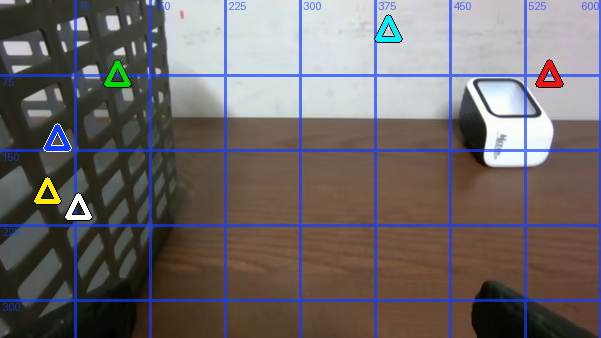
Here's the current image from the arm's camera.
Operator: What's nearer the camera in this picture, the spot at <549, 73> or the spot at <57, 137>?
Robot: spot at <57, 137>
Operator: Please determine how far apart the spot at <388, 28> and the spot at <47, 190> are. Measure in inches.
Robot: 20.2
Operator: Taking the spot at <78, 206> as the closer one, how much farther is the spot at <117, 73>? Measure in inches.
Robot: 1.2
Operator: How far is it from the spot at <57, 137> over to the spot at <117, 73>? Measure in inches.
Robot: 2.7
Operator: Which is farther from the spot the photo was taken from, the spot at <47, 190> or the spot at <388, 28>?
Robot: spot at <388, 28>
